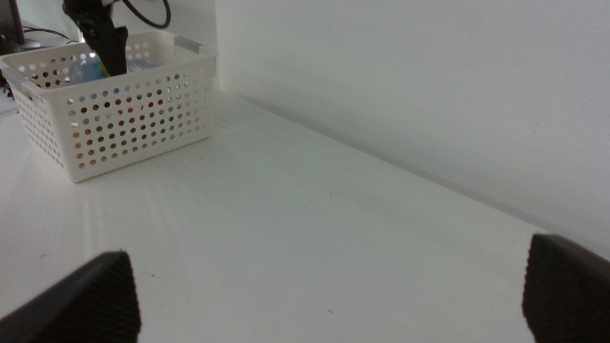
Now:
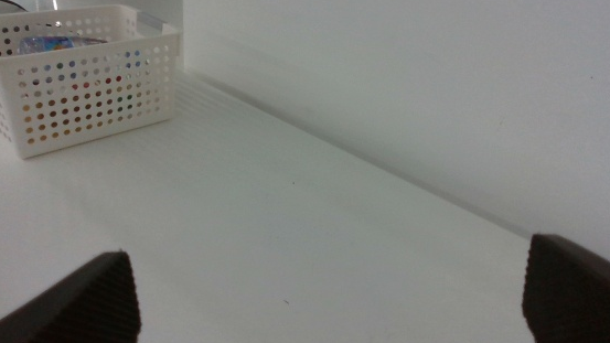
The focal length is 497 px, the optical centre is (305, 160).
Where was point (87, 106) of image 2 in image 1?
[132, 130]
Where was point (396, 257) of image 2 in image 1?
[438, 264]
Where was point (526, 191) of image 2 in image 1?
[569, 192]
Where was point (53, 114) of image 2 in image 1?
[101, 139]
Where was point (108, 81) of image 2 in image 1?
[151, 104]
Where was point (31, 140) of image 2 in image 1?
[82, 165]
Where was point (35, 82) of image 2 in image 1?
[83, 110]
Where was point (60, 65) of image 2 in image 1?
[105, 93]
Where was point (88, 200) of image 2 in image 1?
[138, 219]
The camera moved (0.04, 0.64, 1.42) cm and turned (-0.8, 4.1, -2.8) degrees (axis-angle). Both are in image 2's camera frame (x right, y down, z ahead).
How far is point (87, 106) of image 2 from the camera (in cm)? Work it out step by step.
Match in image 1: (132, 130)
Lens distortion: small
With the camera's turn undone = (132, 130) rotated by (0.8, -4.1, 2.8) degrees = (93, 113)
Disparity in y = 113 - 106 = 7 px, too small to triangulate
Depth by eye ≈ 70.0 cm
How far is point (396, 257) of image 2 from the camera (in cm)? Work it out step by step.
Match in image 1: (438, 264)
Lens distortion: small
With the camera's turn undone = (438, 264) rotated by (0.8, -4.1, 2.8) degrees = (395, 261)
Disparity in y = 261 - 257 = 4 px, too small to triangulate
Depth by eye ≈ 57.7 cm
